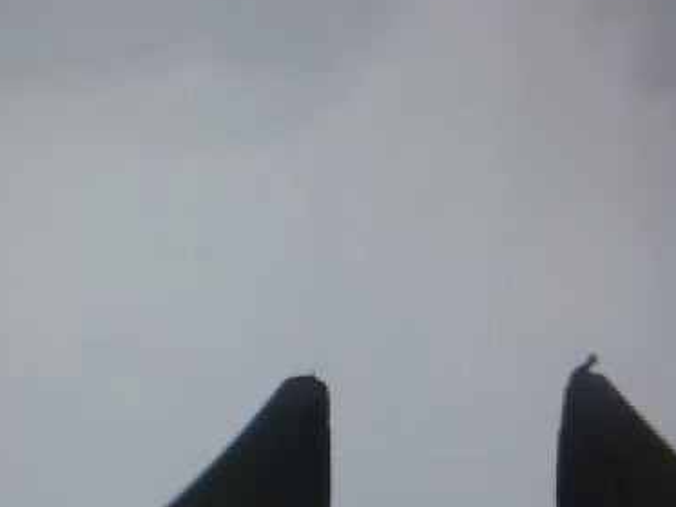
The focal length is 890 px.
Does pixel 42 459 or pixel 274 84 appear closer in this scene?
pixel 274 84

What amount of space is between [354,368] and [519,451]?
0.193 ft

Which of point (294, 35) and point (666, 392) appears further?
point (666, 392)

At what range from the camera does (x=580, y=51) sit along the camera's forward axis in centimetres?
24.6

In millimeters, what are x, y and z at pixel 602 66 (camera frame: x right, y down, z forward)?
(75, -54, 247)

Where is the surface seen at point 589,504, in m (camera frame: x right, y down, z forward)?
(0.029, 0.028, 0.101)

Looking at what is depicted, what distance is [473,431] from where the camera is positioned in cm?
28.0

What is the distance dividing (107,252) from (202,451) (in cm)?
6.8

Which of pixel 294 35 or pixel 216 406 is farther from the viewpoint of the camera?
pixel 216 406

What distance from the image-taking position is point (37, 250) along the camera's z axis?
271 mm

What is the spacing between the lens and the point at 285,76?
0.253 metres

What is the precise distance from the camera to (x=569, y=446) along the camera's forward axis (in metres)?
0.109

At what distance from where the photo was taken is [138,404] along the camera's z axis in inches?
11.13

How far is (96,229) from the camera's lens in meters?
0.268

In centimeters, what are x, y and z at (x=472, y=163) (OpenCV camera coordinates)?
(3.9, -2.6, 25.7)

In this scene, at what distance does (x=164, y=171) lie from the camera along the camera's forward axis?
0.262 m

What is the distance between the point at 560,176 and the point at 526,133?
0.055ft

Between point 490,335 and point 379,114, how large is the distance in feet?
0.248

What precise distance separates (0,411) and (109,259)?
5.9cm

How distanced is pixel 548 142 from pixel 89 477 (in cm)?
17.3

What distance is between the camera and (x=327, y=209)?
0.862 feet
